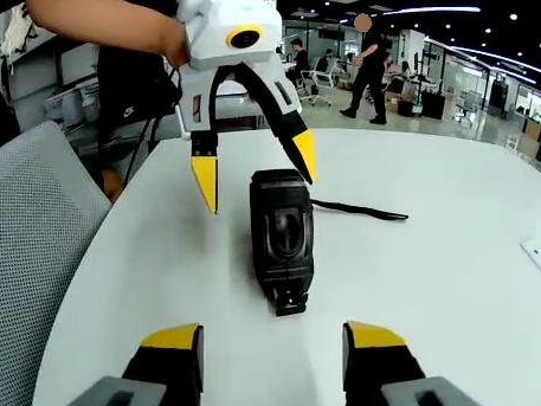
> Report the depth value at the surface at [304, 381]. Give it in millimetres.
Roughly 135 millimetres from the viewpoint.
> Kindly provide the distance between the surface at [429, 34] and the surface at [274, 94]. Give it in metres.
Close to 6.569 metres.
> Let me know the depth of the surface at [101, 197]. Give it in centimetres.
Estimated at 30.5 centimetres.
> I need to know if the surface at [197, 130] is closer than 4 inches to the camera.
no
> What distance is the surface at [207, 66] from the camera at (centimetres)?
Roughly 18.7 centimetres.
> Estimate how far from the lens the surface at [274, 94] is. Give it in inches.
It's about 8.2 inches away.
